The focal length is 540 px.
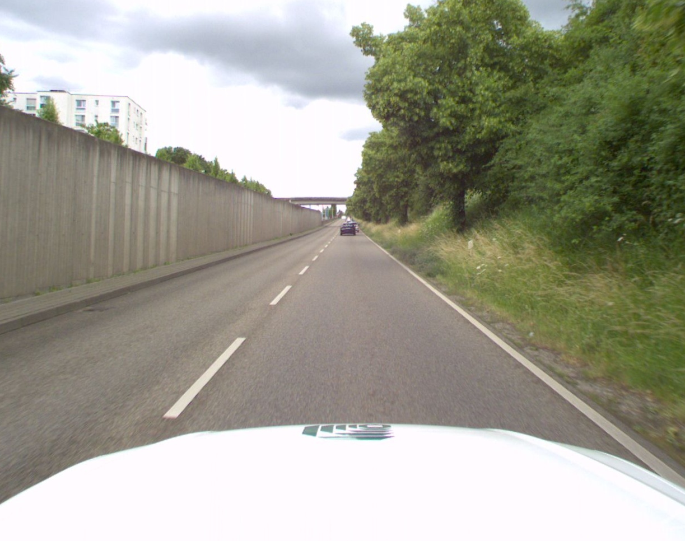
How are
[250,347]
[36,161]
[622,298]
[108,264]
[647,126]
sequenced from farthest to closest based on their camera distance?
[108,264] > [36,161] > [647,126] > [250,347] > [622,298]

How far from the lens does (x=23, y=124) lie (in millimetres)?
9622

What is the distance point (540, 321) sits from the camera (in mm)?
7986

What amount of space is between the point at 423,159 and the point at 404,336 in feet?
48.5

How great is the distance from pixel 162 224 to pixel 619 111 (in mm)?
13171

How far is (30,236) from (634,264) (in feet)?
34.5

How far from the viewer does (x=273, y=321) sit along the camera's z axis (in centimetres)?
858

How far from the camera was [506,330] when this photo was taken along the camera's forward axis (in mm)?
7996

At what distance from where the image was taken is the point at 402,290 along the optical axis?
484 inches

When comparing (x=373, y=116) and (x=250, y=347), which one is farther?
(x=373, y=116)

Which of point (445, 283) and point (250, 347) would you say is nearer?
point (250, 347)

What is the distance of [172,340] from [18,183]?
481 centimetres

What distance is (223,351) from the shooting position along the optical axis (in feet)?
21.7

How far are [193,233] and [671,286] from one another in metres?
16.9

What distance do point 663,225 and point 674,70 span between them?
557 cm

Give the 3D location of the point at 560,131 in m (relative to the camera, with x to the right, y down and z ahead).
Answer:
(4.91, -3.10, 12.01)

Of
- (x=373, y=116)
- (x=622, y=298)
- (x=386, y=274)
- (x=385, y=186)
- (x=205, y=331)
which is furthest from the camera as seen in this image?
(x=385, y=186)

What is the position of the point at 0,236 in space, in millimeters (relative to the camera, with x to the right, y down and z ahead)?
(-5824, -596, 9188)

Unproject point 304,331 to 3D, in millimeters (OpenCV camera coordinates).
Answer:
(-545, 820, 7779)

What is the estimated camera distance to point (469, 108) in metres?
18.1

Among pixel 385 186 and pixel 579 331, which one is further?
pixel 385 186

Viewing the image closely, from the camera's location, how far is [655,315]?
6125mm

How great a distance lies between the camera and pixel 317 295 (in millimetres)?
11512
